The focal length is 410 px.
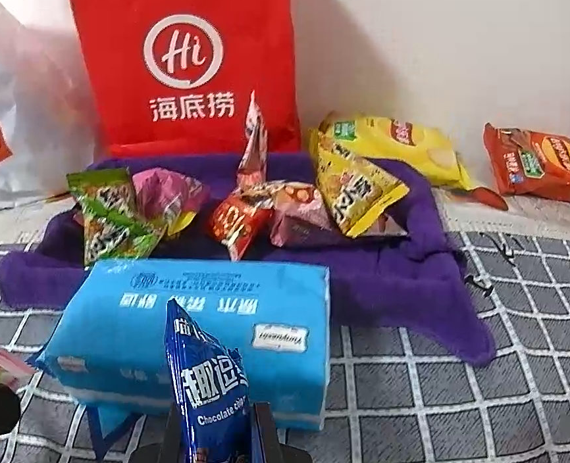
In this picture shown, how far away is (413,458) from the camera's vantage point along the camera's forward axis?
7.53 inches

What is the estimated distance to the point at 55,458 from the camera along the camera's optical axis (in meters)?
0.181

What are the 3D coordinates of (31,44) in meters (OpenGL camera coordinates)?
(-0.287, 0.246, -0.386)

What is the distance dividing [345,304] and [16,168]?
410 mm

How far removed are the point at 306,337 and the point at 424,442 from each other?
0.097m

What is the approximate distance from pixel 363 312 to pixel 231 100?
10.53 inches

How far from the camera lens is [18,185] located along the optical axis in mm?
431

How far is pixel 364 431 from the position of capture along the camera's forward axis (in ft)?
0.680

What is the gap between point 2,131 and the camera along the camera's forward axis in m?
0.382

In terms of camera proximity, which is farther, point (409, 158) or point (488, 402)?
point (409, 158)

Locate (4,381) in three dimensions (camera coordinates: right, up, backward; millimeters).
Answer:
(-102, -51, -115)

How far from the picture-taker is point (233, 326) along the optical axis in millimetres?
200

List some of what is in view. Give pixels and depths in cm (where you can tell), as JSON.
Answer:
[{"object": "blue tissue pack", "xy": [125, 330], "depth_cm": 19.7}, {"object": "red paper bag", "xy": [193, 55], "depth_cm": 39.1}, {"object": "orange chip bag", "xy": [542, 167], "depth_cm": 45.2}, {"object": "purple towel", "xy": [397, 272]}, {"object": "blue chocolate cookie packet", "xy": [210, 390], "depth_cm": 9.3}, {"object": "yellow chip bag", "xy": [417, 144], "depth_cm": 46.2}]

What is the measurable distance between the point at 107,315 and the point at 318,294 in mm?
117

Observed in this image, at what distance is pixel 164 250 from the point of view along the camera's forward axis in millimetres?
336

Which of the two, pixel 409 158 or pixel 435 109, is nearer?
pixel 409 158

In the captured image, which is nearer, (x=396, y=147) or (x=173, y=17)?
(x=173, y=17)

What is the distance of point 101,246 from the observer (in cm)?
26.9
